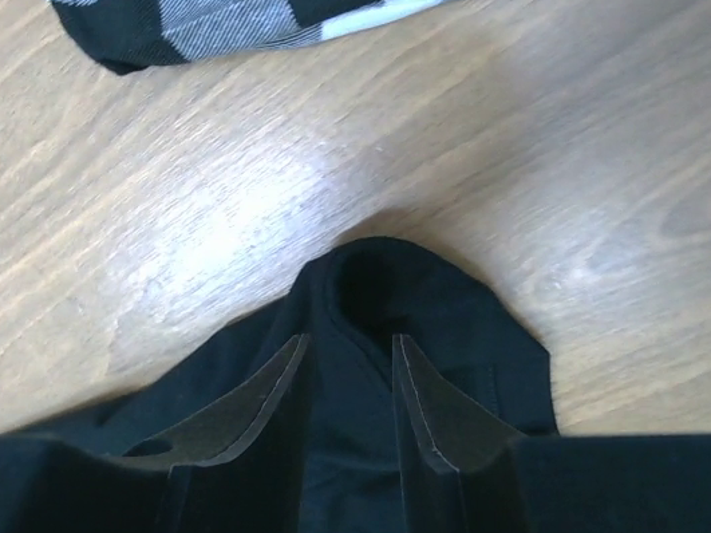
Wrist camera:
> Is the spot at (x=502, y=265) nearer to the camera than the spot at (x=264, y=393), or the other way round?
The spot at (x=264, y=393)
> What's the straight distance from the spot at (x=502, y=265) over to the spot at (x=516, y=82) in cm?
6.3 cm
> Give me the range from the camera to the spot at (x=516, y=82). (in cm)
16.9 cm
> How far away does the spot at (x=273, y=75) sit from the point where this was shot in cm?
18.2 cm
